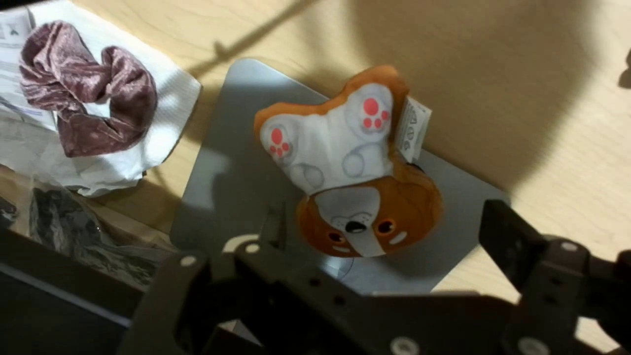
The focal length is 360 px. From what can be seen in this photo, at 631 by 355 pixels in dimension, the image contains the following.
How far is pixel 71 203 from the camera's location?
0.311 meters

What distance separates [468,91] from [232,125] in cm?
17.7

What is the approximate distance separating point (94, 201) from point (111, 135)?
0.352 ft

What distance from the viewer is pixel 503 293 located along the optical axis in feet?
1.114

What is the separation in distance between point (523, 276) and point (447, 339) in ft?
0.217

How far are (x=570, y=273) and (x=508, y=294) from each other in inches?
11.08

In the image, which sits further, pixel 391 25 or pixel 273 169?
pixel 273 169

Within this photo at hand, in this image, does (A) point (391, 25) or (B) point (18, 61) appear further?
(B) point (18, 61)

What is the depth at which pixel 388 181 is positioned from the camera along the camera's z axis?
0.224m

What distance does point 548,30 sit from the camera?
0.755ft

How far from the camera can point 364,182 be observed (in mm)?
218

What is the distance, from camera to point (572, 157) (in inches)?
10.59

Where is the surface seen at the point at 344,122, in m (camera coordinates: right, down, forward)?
(0.015, -0.033, 0.210)

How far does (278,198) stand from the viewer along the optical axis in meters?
0.314

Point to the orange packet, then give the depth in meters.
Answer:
[352,167], 0.213 meters

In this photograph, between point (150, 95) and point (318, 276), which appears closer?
point (318, 276)

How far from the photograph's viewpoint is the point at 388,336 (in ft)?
0.234

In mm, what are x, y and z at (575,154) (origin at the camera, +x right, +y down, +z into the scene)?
(190, -18, 268)
